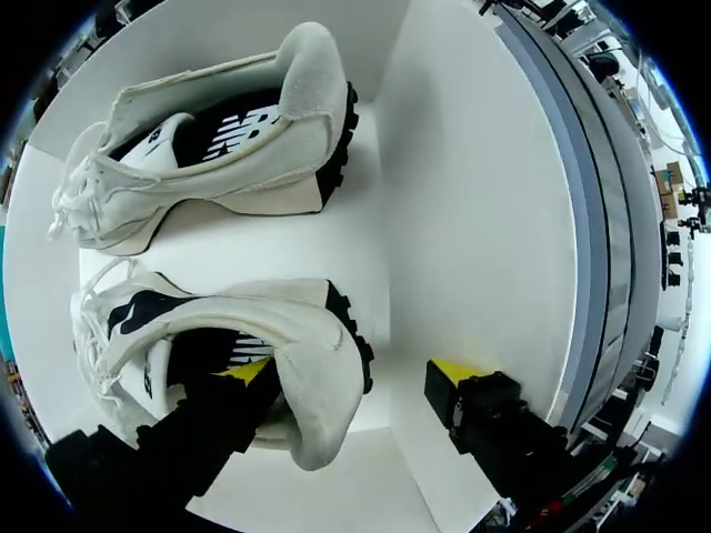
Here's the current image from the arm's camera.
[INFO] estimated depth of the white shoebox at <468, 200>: 7.8 cm
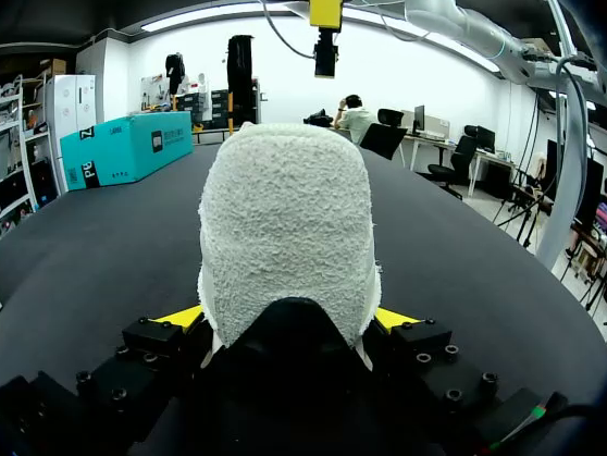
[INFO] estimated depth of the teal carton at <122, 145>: 36.5 cm
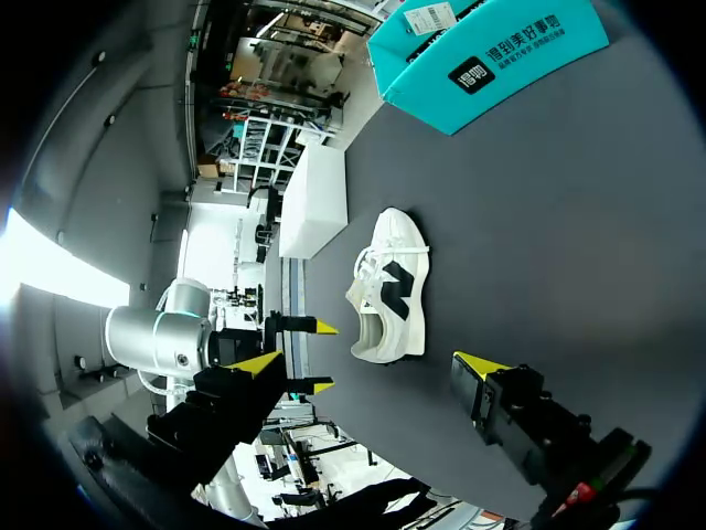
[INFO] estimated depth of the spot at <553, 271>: 21.6 cm
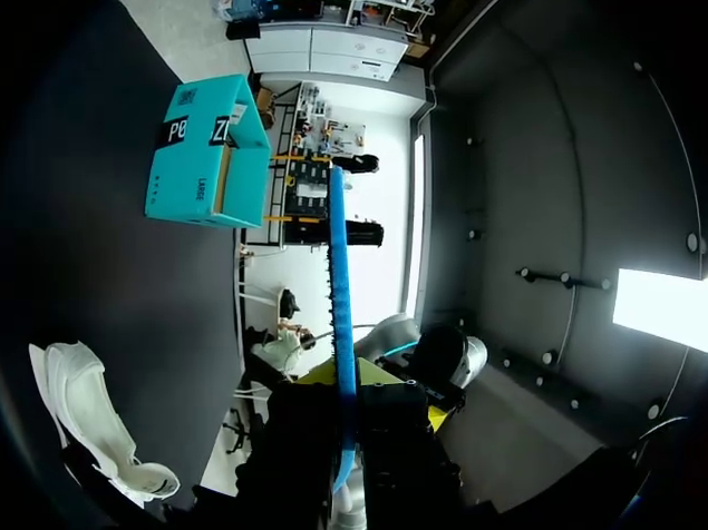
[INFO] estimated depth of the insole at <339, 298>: 8.7 cm
